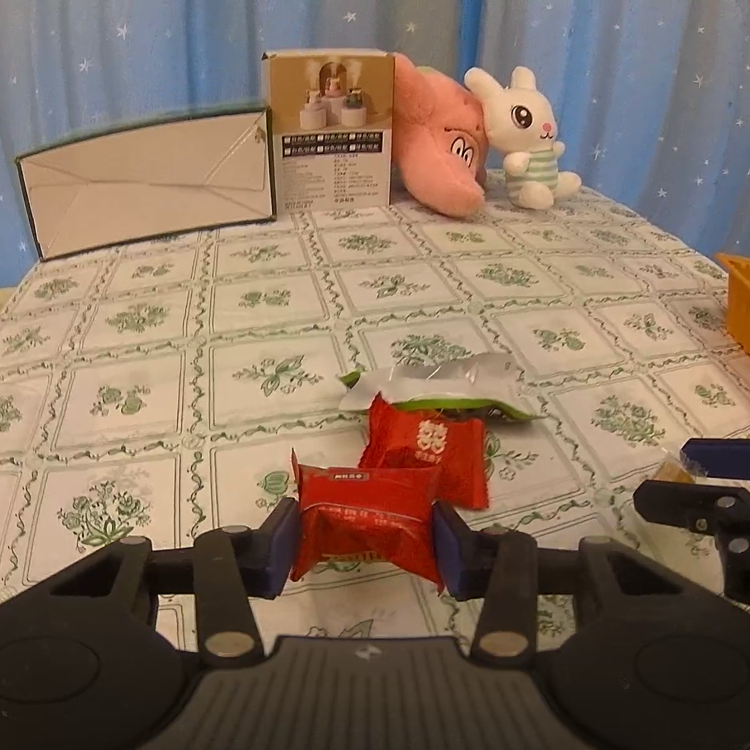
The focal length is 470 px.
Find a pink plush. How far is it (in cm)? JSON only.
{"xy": [443, 157], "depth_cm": 46.8}
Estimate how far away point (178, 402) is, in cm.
26.2
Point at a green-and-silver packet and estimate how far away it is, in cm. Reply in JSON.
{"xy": [436, 386], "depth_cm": 24.7}
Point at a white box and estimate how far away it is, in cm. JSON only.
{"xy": [148, 189], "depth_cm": 40.3}
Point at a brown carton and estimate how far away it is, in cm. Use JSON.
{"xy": [333, 138], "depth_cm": 44.4}
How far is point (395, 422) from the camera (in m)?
0.212
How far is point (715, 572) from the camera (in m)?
0.179
